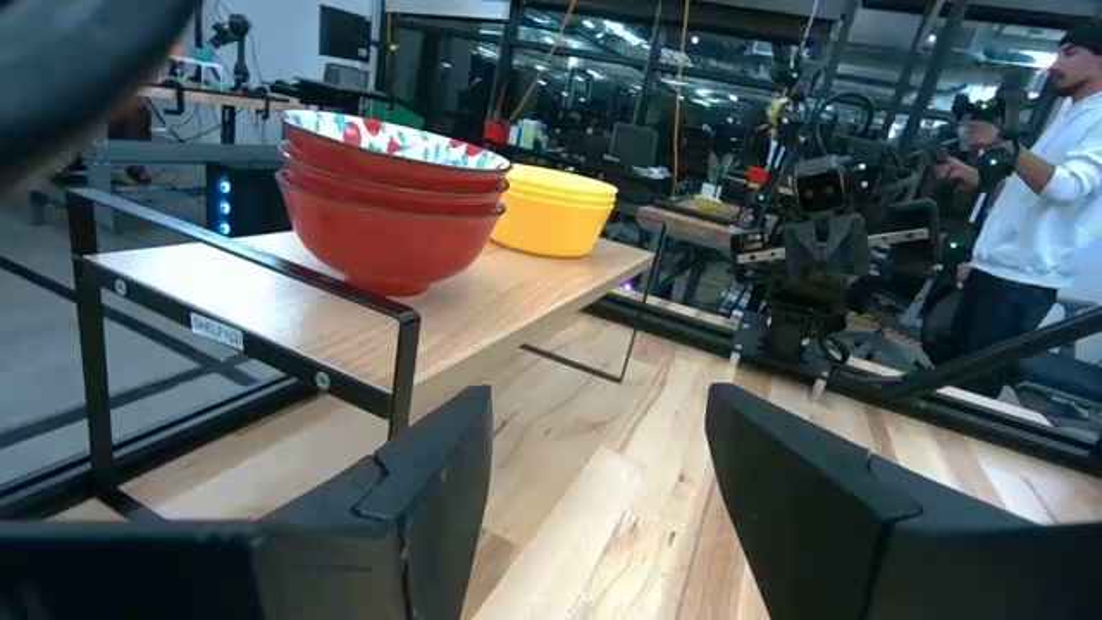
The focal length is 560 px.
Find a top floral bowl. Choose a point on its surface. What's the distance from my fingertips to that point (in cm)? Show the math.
Where the fingertips would meet: at (606, 412), depth ≈ 11.0 cm
Top floral bowl: at (407, 162), depth ≈ 24.2 cm
Ahead = object depth − fingertip depth = 24.2 − 11.0 = 13.2 cm
Right of the fingertips ≈ -7.4 cm
Down from the fingertips ≈ -8.5 cm
Total distance = √(ahead² + right² + down²) = √(13.2² + (-7.4)² + (-8.5)²) = 17.4 cm
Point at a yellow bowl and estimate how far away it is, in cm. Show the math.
Position in the image: (544, 226)
Edges: (549, 256), (554, 201)
Apparent span = √((554 − 549)² + (256 − 201)²) = 55 px
Actual span ≈ 4.5 cm
Distance from the camera = focal length × actual span ÷ apparent span = 560 × 4.5 ÷ 55 = 45.8 cm
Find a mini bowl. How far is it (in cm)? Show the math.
Position in the image: (341, 188)
Edges: (284, 164), (492, 212)
Apparent span = √((492 − 284)² + (212 − 164)²) = 213 px
Actual span ≈ 9.8 cm
Distance from the camera = focal length × actual span ÷ apparent span = 560 × 9.8 ÷ 213 = 25.8 cm
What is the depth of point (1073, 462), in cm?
62.6
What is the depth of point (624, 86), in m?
4.68
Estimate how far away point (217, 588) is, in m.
0.04
